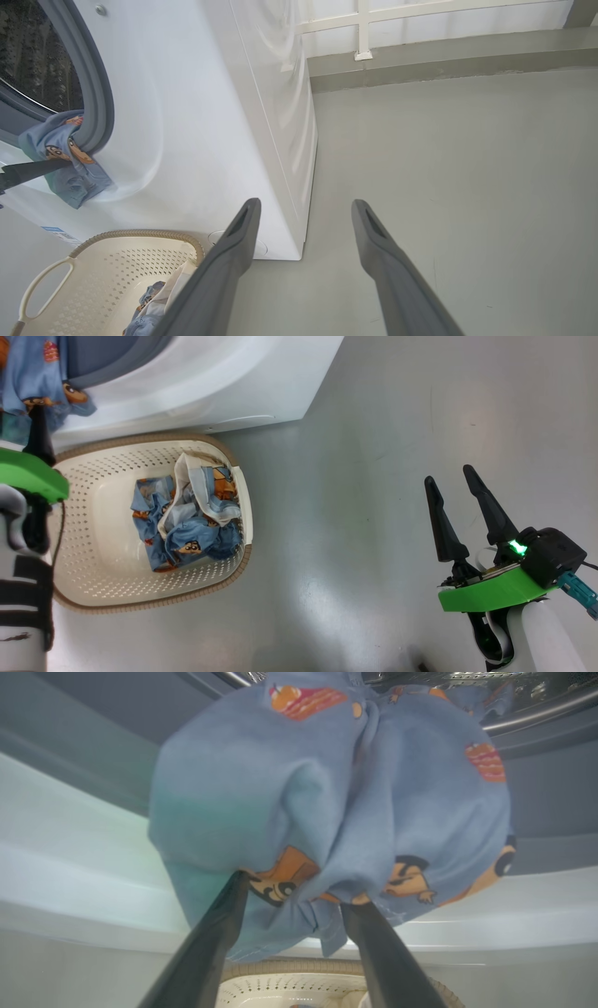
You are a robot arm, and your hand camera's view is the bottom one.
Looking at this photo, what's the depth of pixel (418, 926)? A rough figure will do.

The depth is 6 in.

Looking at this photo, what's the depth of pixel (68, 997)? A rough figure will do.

The depth is 11 in.

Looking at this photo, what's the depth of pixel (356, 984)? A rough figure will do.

The depth is 10 in.

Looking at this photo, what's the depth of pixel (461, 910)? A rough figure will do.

The depth is 5 in.

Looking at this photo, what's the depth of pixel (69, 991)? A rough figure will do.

The depth is 11 in.

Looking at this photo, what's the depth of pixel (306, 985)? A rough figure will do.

The depth is 11 in.

